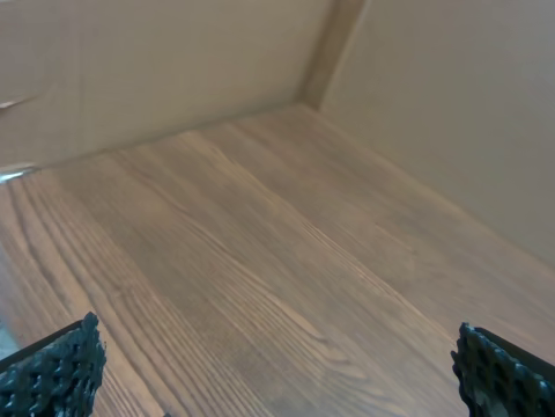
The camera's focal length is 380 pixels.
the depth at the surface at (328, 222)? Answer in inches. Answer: 26.1 in
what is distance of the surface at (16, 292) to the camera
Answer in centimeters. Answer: 41.3 cm
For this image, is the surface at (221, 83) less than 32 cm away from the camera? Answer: no
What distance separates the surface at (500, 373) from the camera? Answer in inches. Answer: 3.0 in
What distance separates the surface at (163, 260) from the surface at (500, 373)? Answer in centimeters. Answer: 47.1 cm
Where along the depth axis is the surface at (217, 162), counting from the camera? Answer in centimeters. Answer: 70.1 cm
